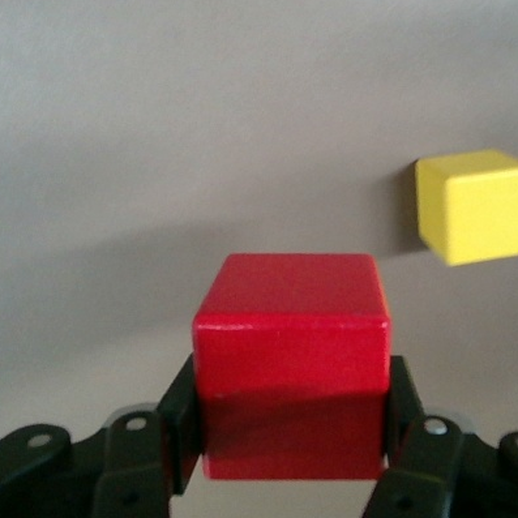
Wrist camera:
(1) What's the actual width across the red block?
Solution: 2.0 inches.
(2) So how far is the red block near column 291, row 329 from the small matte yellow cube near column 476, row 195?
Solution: 6.4 inches.
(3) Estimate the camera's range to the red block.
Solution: 5.1 inches.
